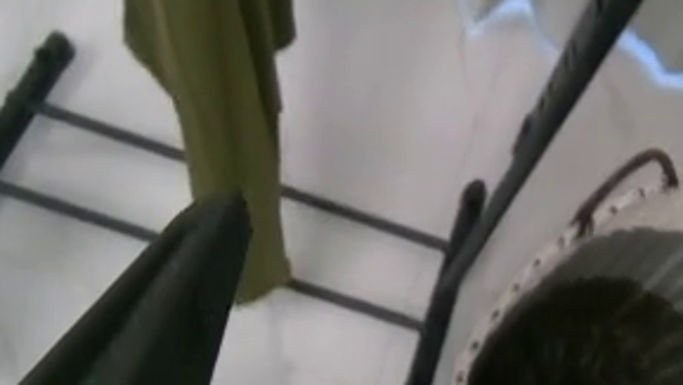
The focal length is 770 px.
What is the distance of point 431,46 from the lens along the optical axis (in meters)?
1.423

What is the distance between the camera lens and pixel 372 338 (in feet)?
3.884

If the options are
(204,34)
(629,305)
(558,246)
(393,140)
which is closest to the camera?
(204,34)

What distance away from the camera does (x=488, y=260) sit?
1.243 m

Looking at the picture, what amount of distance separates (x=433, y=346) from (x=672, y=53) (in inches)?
29.07

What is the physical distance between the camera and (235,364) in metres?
1.158

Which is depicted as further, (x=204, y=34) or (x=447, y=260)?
(x=447, y=260)

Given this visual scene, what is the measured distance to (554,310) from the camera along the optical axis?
45.32 inches

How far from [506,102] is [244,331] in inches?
24.19

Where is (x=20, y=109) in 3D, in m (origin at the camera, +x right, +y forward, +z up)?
(-0.480, 1.276, 0.124)

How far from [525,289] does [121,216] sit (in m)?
0.701

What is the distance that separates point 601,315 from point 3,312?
2.865ft

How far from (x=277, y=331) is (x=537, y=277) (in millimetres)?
512

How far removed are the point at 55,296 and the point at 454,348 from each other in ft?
1.935

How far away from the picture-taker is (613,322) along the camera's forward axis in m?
1.137

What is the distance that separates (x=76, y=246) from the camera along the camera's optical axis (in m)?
1.219

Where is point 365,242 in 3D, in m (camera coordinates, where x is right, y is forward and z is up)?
(0.042, 1.241, -0.080)

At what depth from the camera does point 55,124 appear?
1.299 metres

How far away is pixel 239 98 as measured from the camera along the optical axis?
0.592 metres

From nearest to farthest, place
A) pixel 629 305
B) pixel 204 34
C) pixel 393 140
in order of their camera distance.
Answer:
pixel 204 34, pixel 629 305, pixel 393 140

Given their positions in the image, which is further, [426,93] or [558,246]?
[426,93]

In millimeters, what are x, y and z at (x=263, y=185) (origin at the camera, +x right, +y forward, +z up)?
(-64, 686, 6)

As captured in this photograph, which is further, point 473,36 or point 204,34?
point 473,36
